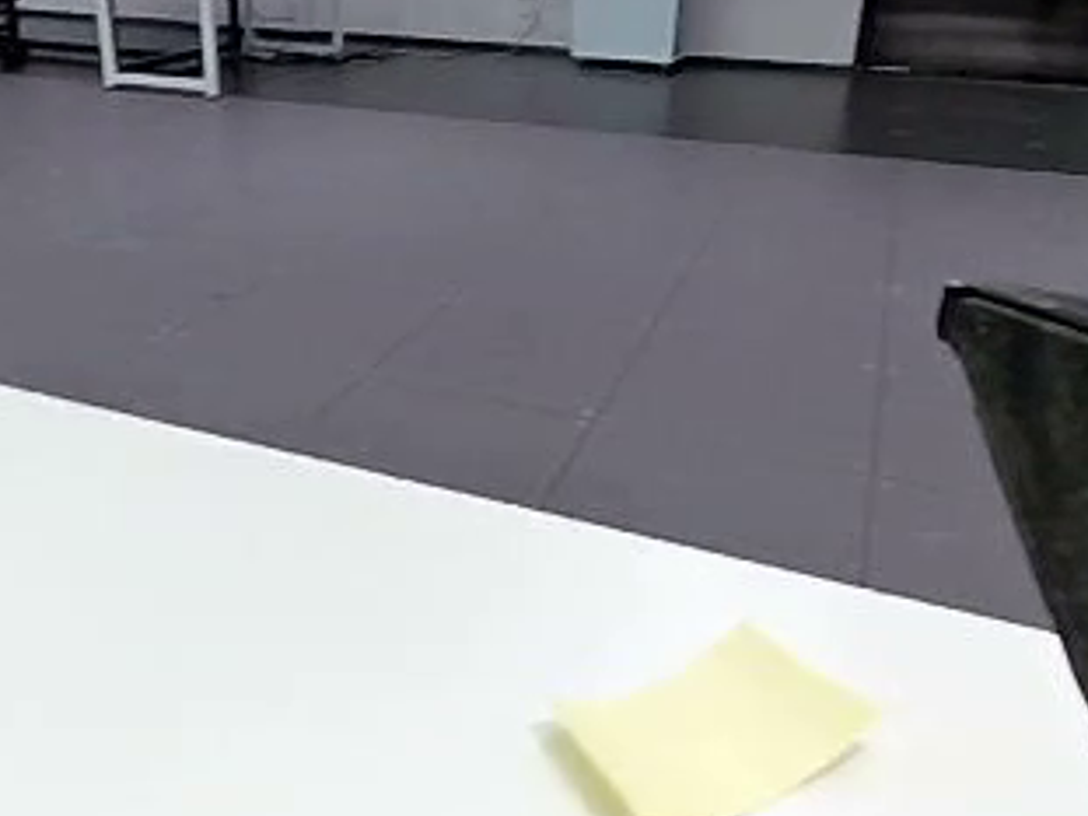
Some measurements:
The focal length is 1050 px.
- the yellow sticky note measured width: 5 cm
